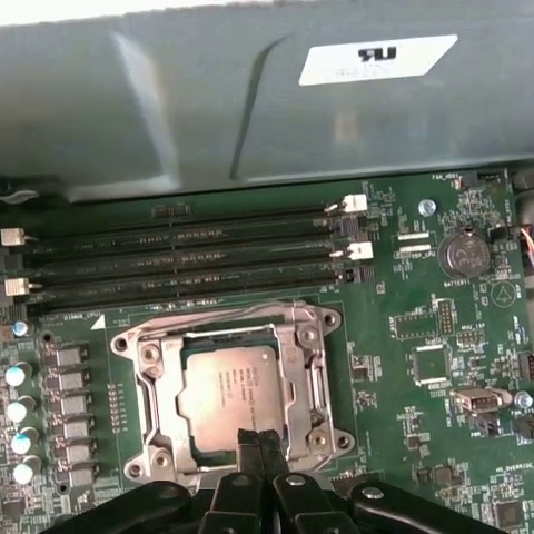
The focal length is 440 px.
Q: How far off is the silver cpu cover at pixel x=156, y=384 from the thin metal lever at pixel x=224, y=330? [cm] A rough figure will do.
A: Close to 4 centimetres.
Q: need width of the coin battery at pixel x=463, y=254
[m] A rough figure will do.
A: Close to 0.02 metres.
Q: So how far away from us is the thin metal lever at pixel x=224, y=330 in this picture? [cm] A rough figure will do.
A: Around 19 centimetres.
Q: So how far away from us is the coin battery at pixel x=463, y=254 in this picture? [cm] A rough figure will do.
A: Looks like 20 centimetres.
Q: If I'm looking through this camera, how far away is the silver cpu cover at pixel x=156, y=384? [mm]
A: About 189 millimetres.
